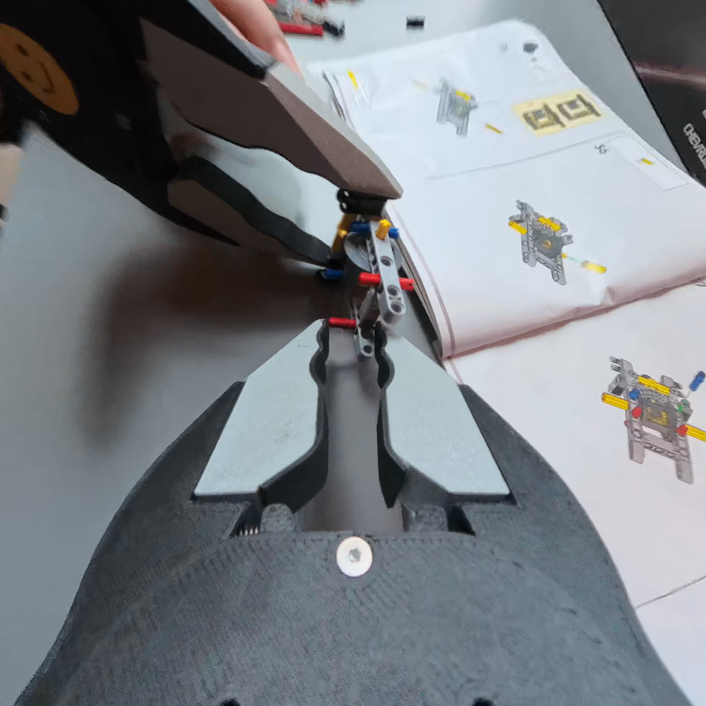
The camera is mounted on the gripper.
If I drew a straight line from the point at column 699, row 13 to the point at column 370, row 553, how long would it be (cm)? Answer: 37.5
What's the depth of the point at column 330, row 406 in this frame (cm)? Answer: 16.0
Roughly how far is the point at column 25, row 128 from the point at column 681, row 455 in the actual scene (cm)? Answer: 47.7
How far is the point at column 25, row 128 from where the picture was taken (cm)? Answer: 22.8
